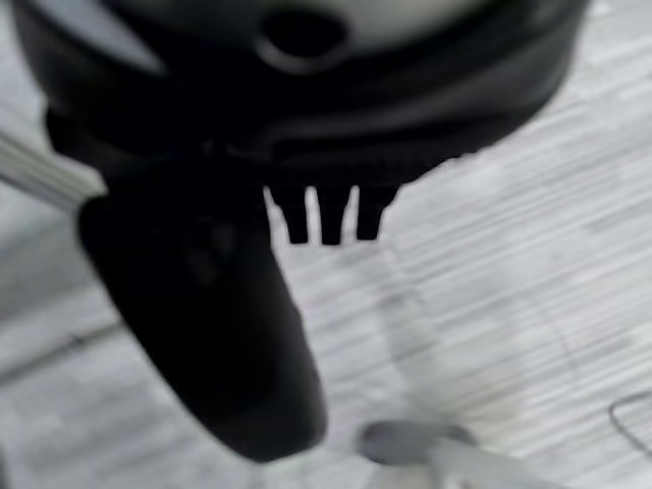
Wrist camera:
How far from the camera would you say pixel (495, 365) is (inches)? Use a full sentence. From where the picture was taken, pixel (495, 365) is about 28.4 inches away.
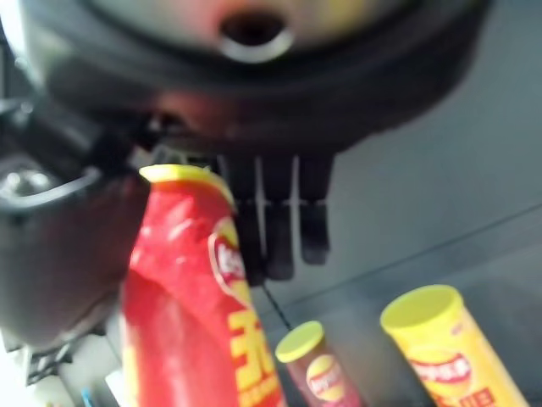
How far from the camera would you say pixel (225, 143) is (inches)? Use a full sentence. From where the picture was taken, pixel (225, 143) is about 2.7 inches away.
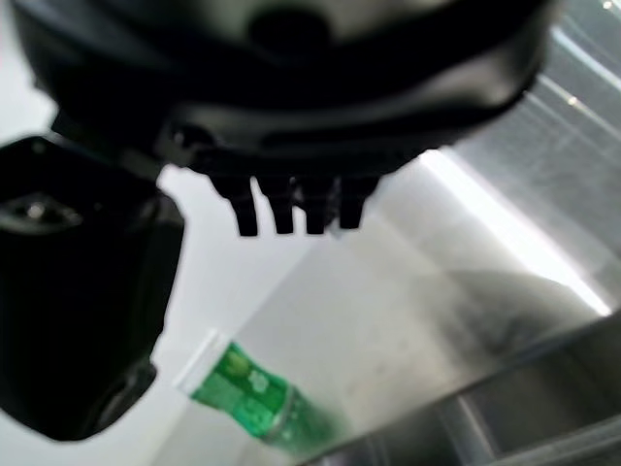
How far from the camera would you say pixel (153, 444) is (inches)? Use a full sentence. From where the picture was taken, pixel (153, 444) is about 25.1 inches away.
